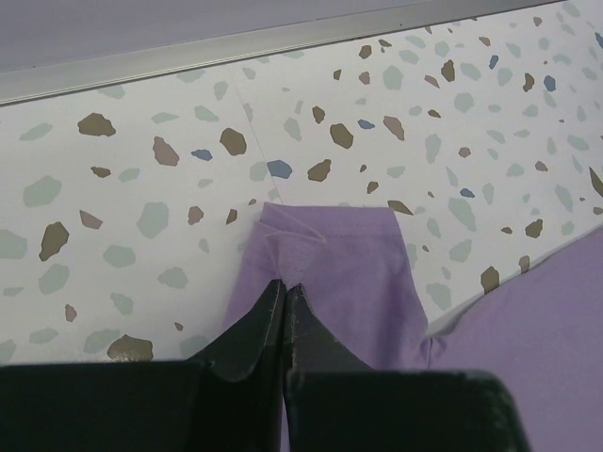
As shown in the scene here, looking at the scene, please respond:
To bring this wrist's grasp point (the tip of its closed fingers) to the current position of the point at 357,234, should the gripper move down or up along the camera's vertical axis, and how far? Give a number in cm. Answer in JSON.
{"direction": "up", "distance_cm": 2.1}

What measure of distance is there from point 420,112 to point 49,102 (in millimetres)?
235

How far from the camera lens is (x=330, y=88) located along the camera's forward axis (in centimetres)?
25.1

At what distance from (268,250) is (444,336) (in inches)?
4.56

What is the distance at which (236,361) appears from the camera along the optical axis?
73 millimetres

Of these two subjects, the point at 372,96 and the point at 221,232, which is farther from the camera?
the point at 372,96

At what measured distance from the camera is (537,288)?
24.6cm

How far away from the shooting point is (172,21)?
0.235 m

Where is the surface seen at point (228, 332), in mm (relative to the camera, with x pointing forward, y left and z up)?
(92, 20, -26)

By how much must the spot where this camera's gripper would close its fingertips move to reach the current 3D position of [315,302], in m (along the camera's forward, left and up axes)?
(0.052, -0.012, -0.016)

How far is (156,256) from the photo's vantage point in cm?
19.7

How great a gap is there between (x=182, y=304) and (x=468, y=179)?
0.205 metres

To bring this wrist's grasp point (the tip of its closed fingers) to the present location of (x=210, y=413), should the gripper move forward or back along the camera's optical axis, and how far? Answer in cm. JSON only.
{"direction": "back", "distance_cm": 10.7}

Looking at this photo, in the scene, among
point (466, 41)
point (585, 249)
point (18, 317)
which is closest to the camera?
point (18, 317)

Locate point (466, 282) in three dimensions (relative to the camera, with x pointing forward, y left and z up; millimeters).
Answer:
(235, -103, -34)

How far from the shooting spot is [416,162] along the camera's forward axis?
0.824ft

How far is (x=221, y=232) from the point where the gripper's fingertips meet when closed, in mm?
76

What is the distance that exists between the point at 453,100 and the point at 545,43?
0.123 meters

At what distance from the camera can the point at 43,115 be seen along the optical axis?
20.3cm

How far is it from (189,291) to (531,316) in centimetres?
21.6

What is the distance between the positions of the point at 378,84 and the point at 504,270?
0.155 m

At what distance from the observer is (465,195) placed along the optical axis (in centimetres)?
25.3

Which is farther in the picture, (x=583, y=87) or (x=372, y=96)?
(x=583, y=87)

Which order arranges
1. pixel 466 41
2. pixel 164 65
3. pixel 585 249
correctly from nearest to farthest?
pixel 164 65 < pixel 585 249 < pixel 466 41

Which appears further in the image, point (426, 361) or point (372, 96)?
point (372, 96)

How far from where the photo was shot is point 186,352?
188 millimetres

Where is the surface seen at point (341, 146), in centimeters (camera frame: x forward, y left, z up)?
(24.1, -2.2, 5.4)
